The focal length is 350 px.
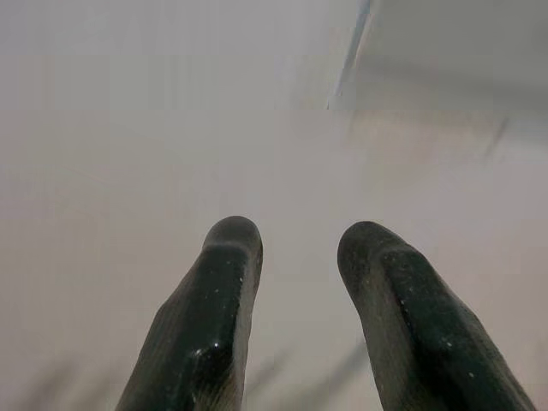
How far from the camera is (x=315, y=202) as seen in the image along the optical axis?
0.19 m

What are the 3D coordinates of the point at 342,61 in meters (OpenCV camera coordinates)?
(0.027, -0.059, 0.142)

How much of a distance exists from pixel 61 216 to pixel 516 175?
244 mm

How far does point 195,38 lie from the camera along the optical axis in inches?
5.05

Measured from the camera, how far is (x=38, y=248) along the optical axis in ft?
0.56

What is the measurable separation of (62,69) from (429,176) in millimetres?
176

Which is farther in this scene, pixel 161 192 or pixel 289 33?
pixel 161 192

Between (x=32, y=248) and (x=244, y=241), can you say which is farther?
(x=32, y=248)

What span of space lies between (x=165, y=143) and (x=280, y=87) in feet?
0.18

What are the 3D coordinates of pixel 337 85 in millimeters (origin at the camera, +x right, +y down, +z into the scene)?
(26, -51, 148)

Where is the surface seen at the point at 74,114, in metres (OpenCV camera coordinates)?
(-0.079, -0.036, 0.136)

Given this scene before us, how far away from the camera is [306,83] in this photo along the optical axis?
0.479 ft

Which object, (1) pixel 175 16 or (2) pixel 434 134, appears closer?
(1) pixel 175 16

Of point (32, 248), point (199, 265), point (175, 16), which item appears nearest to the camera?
point (199, 265)

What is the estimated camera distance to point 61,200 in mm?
158

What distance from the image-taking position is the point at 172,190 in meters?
0.17

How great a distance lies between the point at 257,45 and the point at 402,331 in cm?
11.5

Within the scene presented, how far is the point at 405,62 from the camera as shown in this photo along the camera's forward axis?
0.474ft

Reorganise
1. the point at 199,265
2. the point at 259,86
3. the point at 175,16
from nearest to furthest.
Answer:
the point at 199,265 < the point at 175,16 < the point at 259,86

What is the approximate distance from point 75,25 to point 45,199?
0.08m

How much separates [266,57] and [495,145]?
131 mm

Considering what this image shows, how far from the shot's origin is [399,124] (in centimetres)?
16.5

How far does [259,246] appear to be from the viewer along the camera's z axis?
9.2cm
